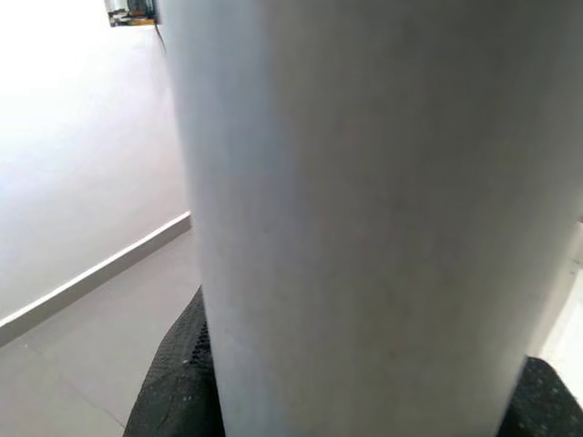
1. What's the camera depth reading for the point at (263,350)? No need to be exact. Answer in a sentence.
The estimated depth of the point at (263,350) from the camera is 6 centimeters.
2. In this picture, how far from the camera is the point at (161,354)? No need to be exact. Answer in a sentence.
The camera is separated from the point at (161,354) by 7 centimeters.
3. Please tell me the depth of the point at (409,170) as seen from the camera. No need to be exact. Answer in a sentence.
The distance between the lens and the point at (409,170) is 4 centimeters.
4. Compute the depth of the point at (422,155) in camera coordinates. No need to be exact. Answer in a sentence.
The z-distance from the camera to the point at (422,155) is 4 centimeters.
5. I'm trying to figure out how much farther back the point at (213,380) is than the point at (472,96). Any idea? No need to be exact. Answer in a sentence.
Behind the point at (472,96), at a greater camera distance, sits the point at (213,380), by 2 centimeters.
6. Can you estimate how far the point at (263,350) is from the point at (161,354)? No need to be exact. Answer in a sentence.
Taking depth into account, the point at (161,354) and the point at (263,350) are 2 centimeters apart.
7. Determine whether the point at (242,66) is positioned at a distance of less than 5.9 centimeters from the camera. True or false?
True.
